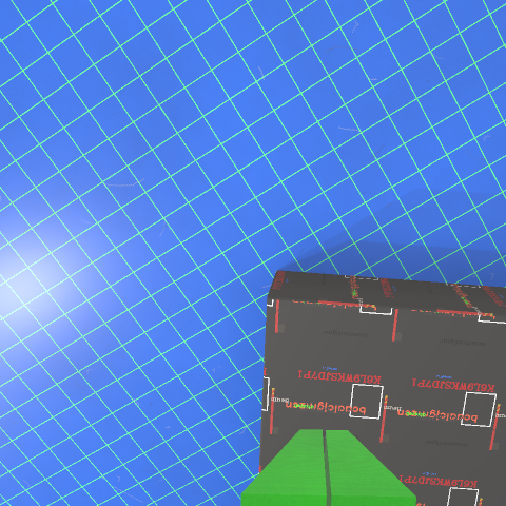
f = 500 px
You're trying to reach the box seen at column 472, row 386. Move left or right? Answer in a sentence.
The side of the gripper that the box seen at column 472, row 386 is on is the right.
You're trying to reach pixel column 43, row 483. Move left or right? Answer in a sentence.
The side of the gripper that pixel column 43, row 483 is on is the left.
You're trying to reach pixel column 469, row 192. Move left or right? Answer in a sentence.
The side of the gripper that pixel column 469, row 192 is on is the right.
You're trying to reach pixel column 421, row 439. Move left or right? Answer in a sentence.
The side of the gripper that pixel column 421, row 439 is on is the right.
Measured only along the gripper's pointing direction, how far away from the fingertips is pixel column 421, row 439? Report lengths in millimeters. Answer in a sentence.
Ignoring sideways offset, pixel column 421, row 439 is ahead of the fingertips along the gripper's pointing direction by 74 millimeters.
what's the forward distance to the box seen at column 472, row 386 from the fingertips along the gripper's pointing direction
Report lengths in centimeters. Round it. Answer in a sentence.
Depth-wise, along the approach, the box seen at column 472, row 386 lies in front of the fingers by 7 centimeters.
